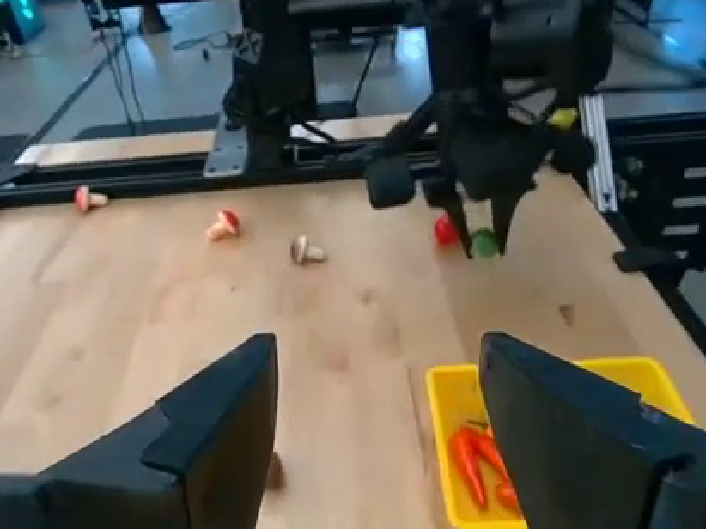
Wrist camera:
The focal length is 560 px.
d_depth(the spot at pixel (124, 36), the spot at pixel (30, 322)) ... 3.616 meters
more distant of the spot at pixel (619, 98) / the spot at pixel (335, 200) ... The spot at pixel (619, 98)
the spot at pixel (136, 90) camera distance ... 3.379 meters
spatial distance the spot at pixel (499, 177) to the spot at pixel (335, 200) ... 0.284 meters
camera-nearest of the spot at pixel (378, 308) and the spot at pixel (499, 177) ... The spot at pixel (499, 177)
